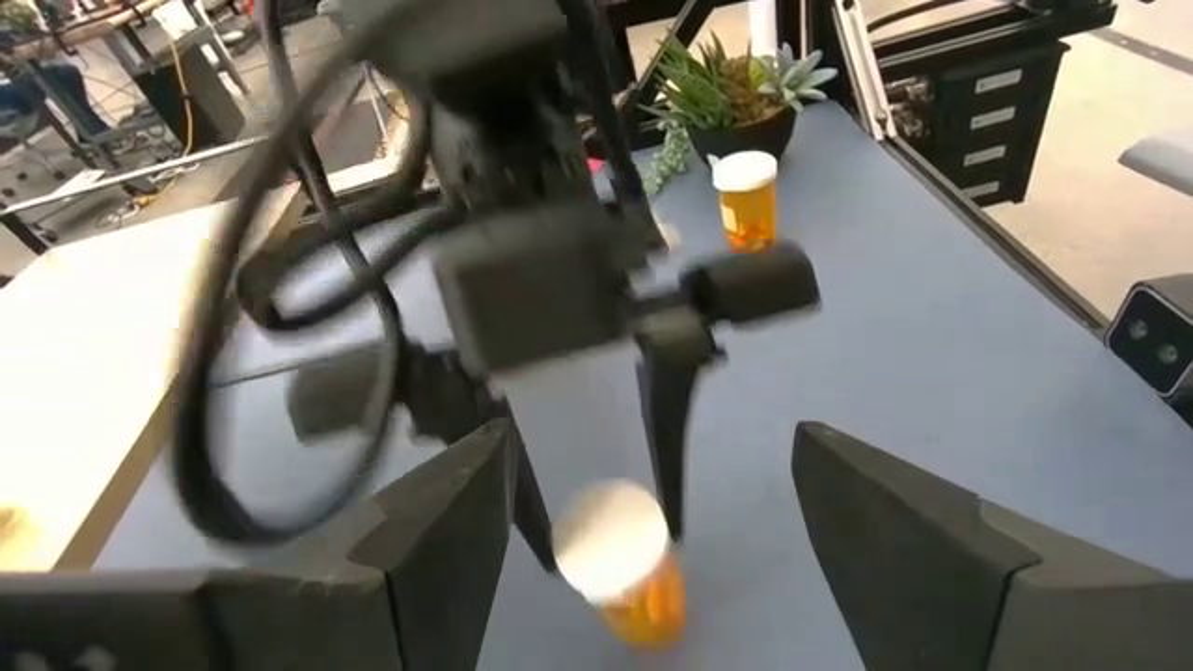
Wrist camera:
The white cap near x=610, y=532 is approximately 4 centimeters in width.
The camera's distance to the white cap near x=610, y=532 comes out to 23 centimeters.
